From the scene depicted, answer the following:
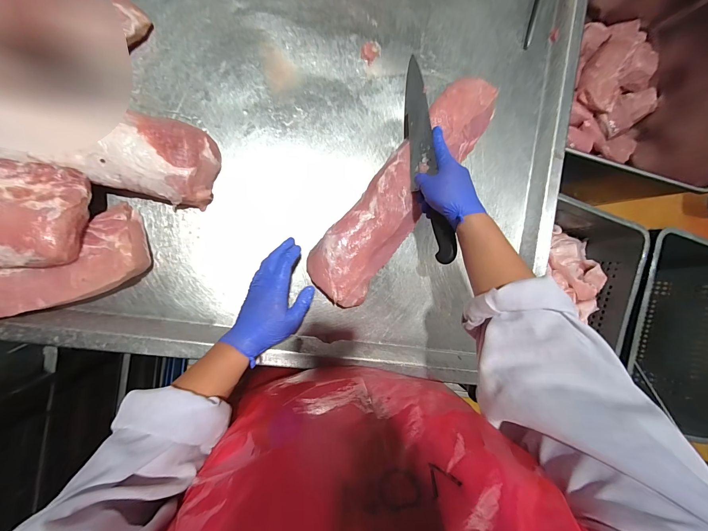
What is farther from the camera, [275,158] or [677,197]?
[677,197]

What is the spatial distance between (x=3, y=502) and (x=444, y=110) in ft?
3.00

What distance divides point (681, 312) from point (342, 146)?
114.1cm

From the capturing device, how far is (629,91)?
1.05 meters

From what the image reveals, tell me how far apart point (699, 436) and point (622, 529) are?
107.8cm

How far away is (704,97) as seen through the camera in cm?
93.2

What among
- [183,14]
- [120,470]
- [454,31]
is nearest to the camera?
[120,470]

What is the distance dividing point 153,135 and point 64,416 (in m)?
0.55

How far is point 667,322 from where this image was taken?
972mm

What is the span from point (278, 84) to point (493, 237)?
41.6 centimetres

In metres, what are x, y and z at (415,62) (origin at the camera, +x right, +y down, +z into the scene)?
(0.105, -0.350, 0.536)

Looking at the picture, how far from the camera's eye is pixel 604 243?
2.739ft

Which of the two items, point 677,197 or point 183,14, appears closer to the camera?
point 183,14

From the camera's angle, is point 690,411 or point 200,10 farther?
point 690,411

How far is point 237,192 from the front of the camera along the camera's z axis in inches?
20.02

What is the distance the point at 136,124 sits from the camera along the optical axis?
43.6 centimetres

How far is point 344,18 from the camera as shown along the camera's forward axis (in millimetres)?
525

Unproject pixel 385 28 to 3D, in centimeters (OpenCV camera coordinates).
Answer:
(5.5, -40.7, 53.5)

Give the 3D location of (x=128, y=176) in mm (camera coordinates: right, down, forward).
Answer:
(-313, -124, 433)

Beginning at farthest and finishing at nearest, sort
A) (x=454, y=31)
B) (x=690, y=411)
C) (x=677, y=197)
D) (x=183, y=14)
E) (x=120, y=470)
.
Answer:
(x=677, y=197) → (x=690, y=411) → (x=454, y=31) → (x=183, y=14) → (x=120, y=470)

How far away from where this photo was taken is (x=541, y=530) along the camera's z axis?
19.7 cm

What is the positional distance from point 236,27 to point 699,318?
136.6 centimetres

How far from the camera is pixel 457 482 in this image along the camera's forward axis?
0.23m
